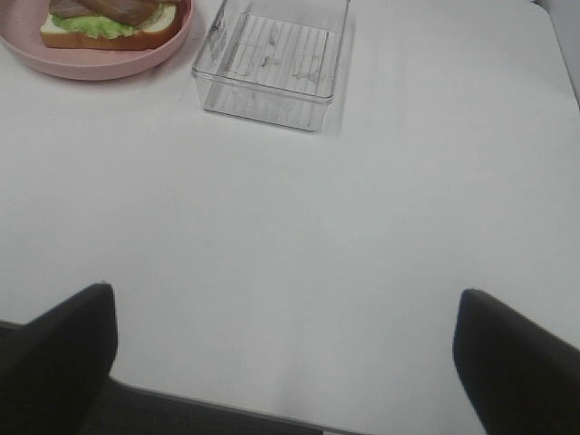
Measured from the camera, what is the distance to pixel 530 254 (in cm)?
39.3

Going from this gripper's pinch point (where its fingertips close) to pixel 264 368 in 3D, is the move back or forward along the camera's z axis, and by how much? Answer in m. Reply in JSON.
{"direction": "forward", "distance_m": 0.196}

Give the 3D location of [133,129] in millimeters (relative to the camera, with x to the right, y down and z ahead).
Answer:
(-145, -67, 423)

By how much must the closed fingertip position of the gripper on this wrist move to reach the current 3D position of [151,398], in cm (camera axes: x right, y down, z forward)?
(-9.1, 9.9, 18.1)

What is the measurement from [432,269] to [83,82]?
1.217ft

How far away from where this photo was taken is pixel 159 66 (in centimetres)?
47.3

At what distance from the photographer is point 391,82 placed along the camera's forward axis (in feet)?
1.637

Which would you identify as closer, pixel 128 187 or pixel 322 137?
pixel 128 187

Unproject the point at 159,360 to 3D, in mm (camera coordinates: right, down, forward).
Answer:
(-89, 108, 312)

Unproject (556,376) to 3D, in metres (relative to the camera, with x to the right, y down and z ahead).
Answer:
(0.048, 0.032, 0.082)

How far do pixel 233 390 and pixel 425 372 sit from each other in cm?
13.6

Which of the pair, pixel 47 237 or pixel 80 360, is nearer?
pixel 80 360

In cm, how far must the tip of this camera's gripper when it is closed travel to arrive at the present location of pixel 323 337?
22.4

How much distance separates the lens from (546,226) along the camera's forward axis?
0.412 metres

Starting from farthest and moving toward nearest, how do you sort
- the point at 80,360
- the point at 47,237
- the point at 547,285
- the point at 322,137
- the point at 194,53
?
the point at 194,53 > the point at 322,137 > the point at 547,285 > the point at 47,237 > the point at 80,360

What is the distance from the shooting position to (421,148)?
44.9 centimetres

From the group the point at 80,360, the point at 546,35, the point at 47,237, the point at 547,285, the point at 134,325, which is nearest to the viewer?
the point at 80,360

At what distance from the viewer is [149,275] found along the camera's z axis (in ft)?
1.131

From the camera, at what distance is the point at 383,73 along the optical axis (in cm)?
50.6

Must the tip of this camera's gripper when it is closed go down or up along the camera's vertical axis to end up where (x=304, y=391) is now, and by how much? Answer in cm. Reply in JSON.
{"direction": "down", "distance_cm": 9.8}

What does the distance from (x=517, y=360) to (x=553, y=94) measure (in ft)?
1.688

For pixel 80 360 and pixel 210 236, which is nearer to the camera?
pixel 80 360

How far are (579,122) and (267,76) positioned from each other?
34.1 cm

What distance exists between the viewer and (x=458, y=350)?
121mm

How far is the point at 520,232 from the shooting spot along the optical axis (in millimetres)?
404

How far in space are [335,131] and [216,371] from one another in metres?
0.250

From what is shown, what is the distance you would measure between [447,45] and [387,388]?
408mm
